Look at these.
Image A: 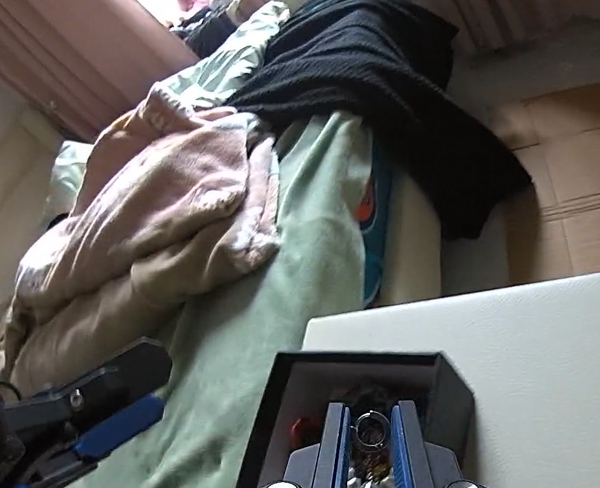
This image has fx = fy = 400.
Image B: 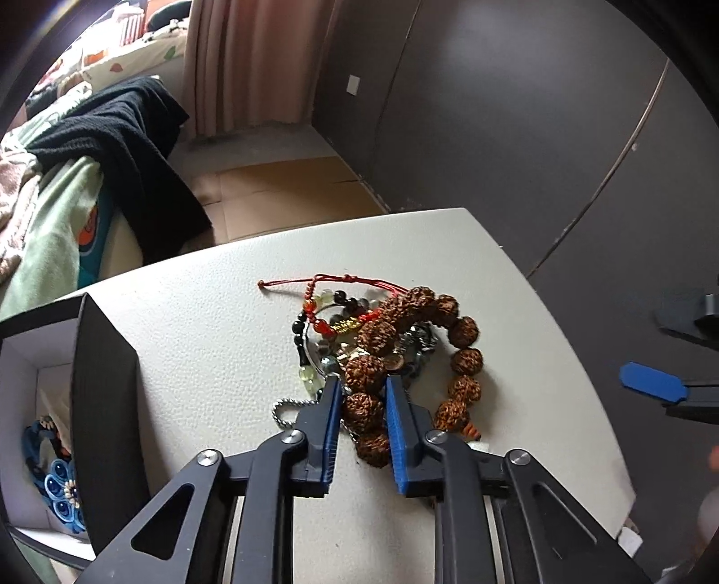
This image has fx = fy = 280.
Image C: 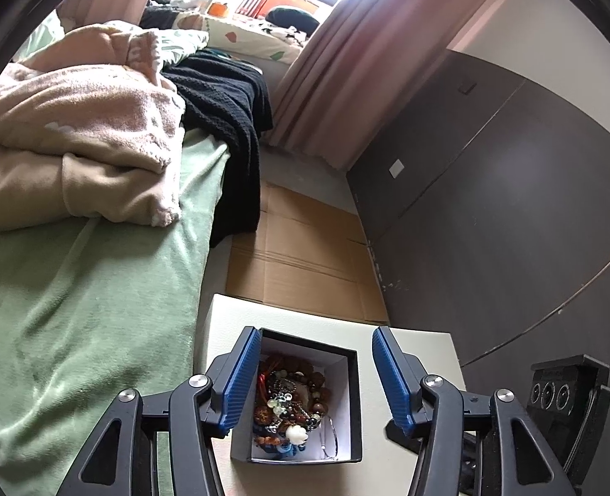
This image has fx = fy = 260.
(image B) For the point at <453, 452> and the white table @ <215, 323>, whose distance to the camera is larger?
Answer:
white table @ <215, 323>
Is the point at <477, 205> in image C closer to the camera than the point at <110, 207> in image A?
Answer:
No.
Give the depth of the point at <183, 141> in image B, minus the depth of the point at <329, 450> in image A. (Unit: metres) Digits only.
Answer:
0.876
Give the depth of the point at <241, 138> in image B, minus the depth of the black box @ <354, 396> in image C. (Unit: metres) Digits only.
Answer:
0.904
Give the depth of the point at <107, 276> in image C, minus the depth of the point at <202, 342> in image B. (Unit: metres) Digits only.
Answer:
0.074
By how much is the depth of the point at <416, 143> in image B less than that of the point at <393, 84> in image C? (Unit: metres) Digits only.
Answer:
0.454
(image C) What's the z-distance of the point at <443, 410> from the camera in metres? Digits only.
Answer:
0.058
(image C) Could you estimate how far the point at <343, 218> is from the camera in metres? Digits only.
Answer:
1.370
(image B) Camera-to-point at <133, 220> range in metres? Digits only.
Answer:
0.430
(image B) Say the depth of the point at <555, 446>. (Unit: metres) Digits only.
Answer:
0.141
